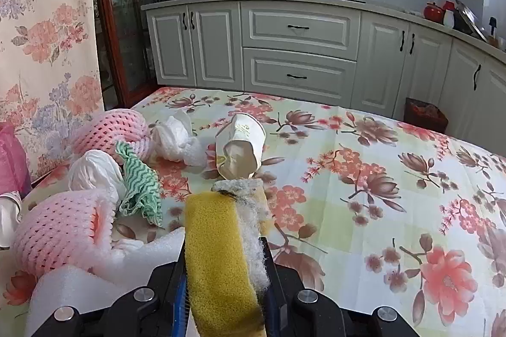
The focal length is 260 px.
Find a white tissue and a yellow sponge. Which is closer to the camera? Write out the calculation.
White tissue: at (173, 137), depth ≈ 30.7 cm
Yellow sponge: at (227, 313), depth ≈ 8.2 cm
Depths: 8.2 < 30.7
Closer to the camera: yellow sponge
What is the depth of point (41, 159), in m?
0.581
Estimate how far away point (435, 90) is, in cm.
113.9
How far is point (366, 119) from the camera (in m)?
0.389
